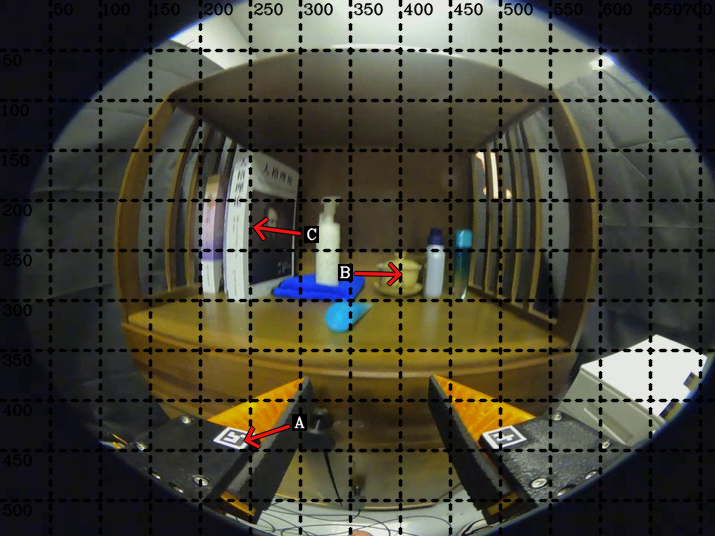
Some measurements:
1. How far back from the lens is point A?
60 mm
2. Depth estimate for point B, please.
400 mm
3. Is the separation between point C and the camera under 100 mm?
no
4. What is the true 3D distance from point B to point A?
363 mm
